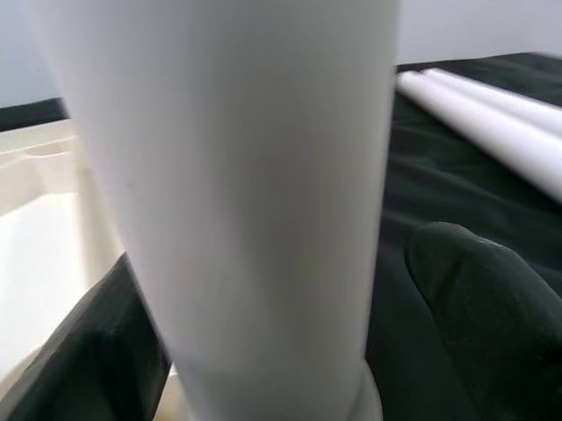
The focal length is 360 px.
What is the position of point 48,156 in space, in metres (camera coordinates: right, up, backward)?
(-0.219, 0.046, -0.330)

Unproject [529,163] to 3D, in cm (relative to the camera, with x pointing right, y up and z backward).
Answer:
(17.3, 2.9, -24.5)

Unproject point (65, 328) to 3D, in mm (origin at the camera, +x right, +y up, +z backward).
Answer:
(-37, -21, -61)

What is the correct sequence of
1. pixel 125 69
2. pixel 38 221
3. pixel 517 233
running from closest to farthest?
pixel 125 69 < pixel 517 233 < pixel 38 221

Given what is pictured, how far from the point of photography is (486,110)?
0.316m

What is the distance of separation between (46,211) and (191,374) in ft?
0.954

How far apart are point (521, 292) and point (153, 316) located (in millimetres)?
67

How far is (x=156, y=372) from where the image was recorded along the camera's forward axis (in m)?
0.065

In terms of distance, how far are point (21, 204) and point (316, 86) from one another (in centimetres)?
33.9

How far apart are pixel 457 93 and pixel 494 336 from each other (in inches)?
14.39

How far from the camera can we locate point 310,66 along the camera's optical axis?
0.175ft

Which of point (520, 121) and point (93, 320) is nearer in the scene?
point (93, 320)

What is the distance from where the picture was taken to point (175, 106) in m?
0.050

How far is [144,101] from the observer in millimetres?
50

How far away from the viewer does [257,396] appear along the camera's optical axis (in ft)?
0.220

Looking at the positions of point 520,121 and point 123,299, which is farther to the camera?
point 520,121

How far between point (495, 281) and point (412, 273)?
2.5 cm

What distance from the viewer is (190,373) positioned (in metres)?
0.069

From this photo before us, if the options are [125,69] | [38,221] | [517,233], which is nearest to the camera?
[125,69]

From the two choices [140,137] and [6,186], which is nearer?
[140,137]

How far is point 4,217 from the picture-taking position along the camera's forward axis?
28.8 cm

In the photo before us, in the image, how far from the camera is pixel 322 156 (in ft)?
0.203

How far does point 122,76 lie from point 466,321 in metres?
0.075
